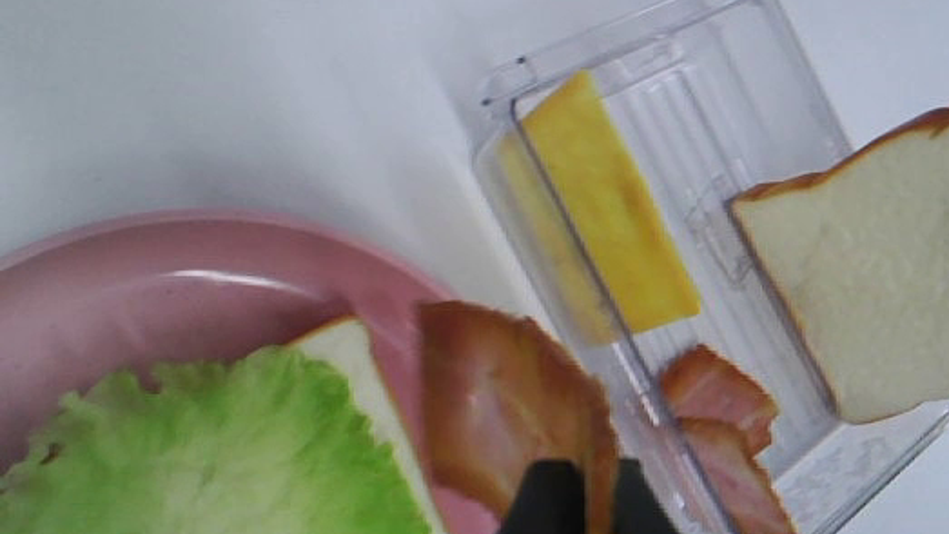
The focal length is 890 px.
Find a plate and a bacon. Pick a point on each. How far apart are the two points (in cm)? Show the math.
Plate: at (138, 291), depth ≈ 26.6 cm
Bacon: at (703, 387), depth ≈ 35.6 cm
Gap in the image plane ≈ 18.3 cm
Depth gap = 35.6 − 26.6 = 9.0 cm
Total distance = √(gap in the image plane² + depth gap²) = √(18.3² + 9.0²) = 20.4 cm
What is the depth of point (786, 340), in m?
0.382
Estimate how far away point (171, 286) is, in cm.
27.0
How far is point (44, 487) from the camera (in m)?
0.230
